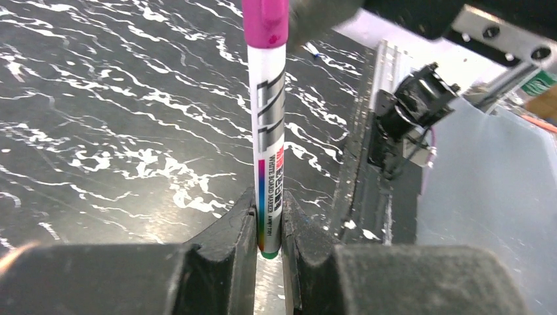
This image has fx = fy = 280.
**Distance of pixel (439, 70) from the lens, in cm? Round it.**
Around 44 centimetres

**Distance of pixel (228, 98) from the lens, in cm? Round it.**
Around 47 centimetres

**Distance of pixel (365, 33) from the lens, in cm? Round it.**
Around 71 centimetres

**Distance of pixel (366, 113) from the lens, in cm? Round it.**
Around 57 centimetres

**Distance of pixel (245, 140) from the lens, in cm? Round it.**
Around 44 centimetres

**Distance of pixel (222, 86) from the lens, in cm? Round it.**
Around 48 centimetres

